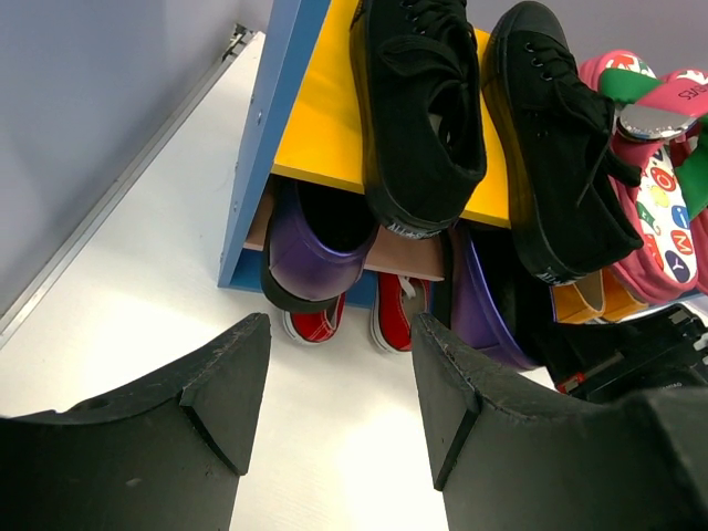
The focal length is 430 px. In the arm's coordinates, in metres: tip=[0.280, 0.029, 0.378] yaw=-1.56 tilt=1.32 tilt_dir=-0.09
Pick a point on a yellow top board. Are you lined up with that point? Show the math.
Yellow top board: at (321, 144)
Where the gripper would land if lowered vertically: (226, 416)
Gap right in the image ≈ 0.016 m
Gap up in the image ≈ 0.150 m
Image right, in the arm's axes = (cos(yaw), sin(yaw)) = (cos(-1.56), sin(-1.56)) = (0.011, -1.000)
Image up, in the arm's axes = (-sin(yaw), cos(yaw)) = (1.000, 0.011)
Move = gap right * image right + gap up * image up = 0.016 * (0.011, -1.000) + 0.150 * (1.000, 0.011) = (0.150, -0.014) m
New position = tip + move = (0.280, 0.029) + (0.150, -0.014) = (0.430, 0.015) m
Distance to move = sqrt(0.150^2 + (-0.014)^2) = 0.151 m
Lined up (within 0.02 m)? 0.151 >= 0.02, so no
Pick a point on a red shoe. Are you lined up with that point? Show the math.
Red shoe: at (311, 329)
Where the gripper would land if lowered vertically: (226, 416)
Gap right in the image ≈ 0.072 m
Gap up in the image ≈ 0.086 m
Image right, in the arm's axes = (cos(yaw), sin(yaw)) = (cos(-1.56), sin(-1.56)) = (0.011, -1.000)
Image up, in the arm's axes = (-sin(yaw), cos(yaw)) = (1.000, 0.011)
Move = gap right * image right + gap up * image up = 0.072 * (0.011, -1.000) + 0.086 * (1.000, 0.011) = (0.087, -0.071) m
New position = tip + move = (0.280, 0.029) + (0.087, -0.071) = (0.367, -0.042) m
Distance to move = sqrt(0.087^2 + (-0.071)^2) = 0.112 m
Lined up (within 0.02 m)? 0.112 >= 0.02, so no
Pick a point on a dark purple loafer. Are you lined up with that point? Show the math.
Dark purple loafer: at (321, 237)
Where the gripper would land if lowered vertically: (226, 416)
Gap right in the image ≈ 0.030 m
Gap up in the image ≈ 0.104 m
Image right, in the arm's axes = (cos(yaw), sin(yaw)) = (cos(-1.56), sin(-1.56)) = (0.011, -1.000)
Image up, in the arm's axes = (-sin(yaw), cos(yaw)) = (1.000, 0.011)
Move = gap right * image right + gap up * image up = 0.030 * (0.011, -1.000) + 0.104 * (1.000, 0.011) = (0.104, -0.029) m
New position = tip + move = (0.280, 0.029) + (0.104, -0.029) = (0.384, 0.000) m
Distance to move = sqrt(0.104^2 + (-0.029)^2) = 0.108 m
Lined up (within 0.02 m)? 0.108 >= 0.02, so no
